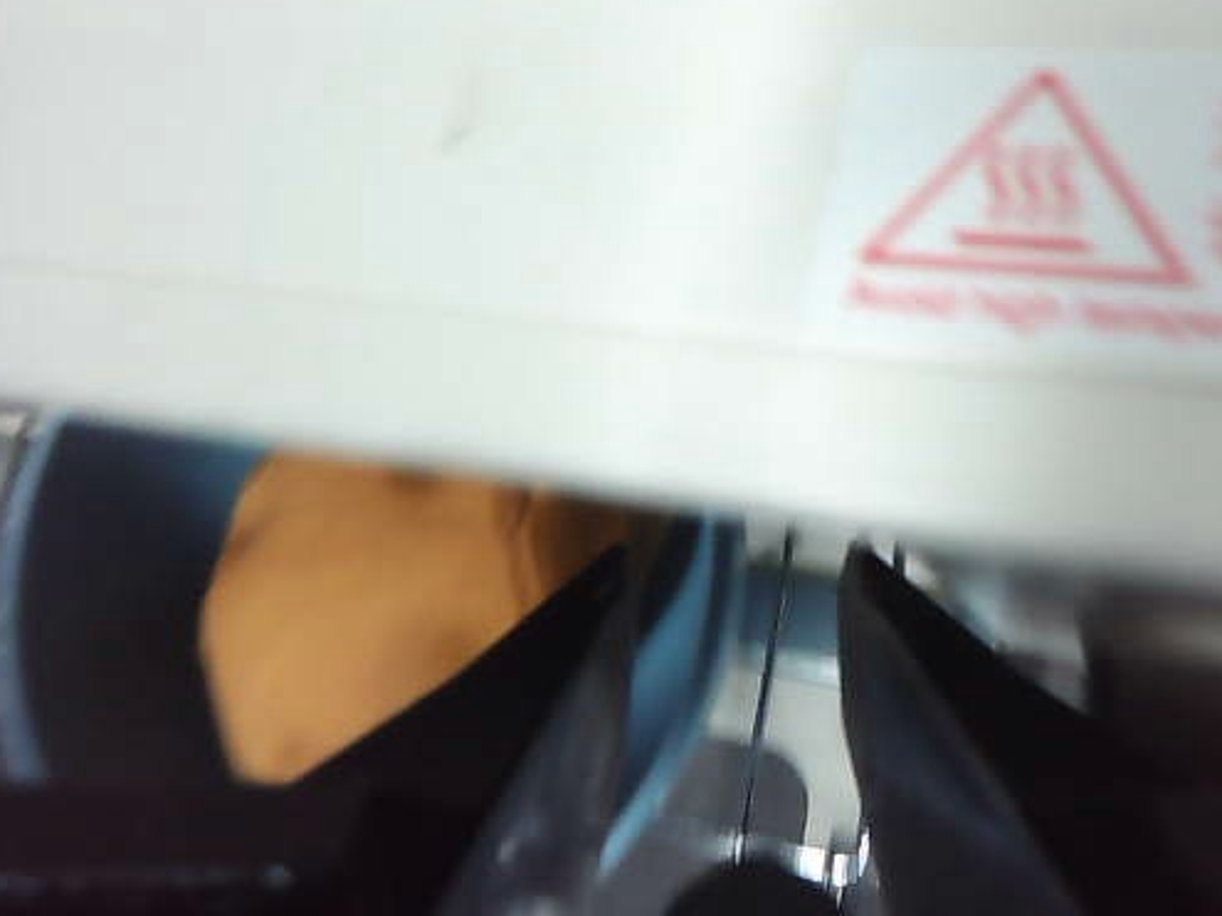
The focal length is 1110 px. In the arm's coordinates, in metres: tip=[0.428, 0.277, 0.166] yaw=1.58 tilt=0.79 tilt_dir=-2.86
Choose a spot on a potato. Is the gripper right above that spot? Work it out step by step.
Potato: pixel (351, 613)
Spot straight below the gripper: (737, 574)
Offset right in the image ~ -0.059 m
Offset up in the image ~ -0.001 m
Image right, in the arm's axes = (cos(yaw), sin(yaw)) = (cos(1.58), sin(1.58)) = (-0.009, 1.000)
Image up, in the arm's axes = (-sin(yaw), cos(yaw)) = (-1.000, -0.009)
Move = offset right * image right + offset up * image up = -0.059 * (-0.009, 1.000) + (-0.001) * (-1.000, -0.009) = (0.002, -0.059) m
Goal = tip + move = (0.428, 0.277) + (0.002, -0.059) = (0.430, 0.218) m
Length of the move = sqrt(0.002**2 + (-0.059)**2) = 0.059 m
Lined up (within 0.02 m)? 0.059 >= 0.02, so no
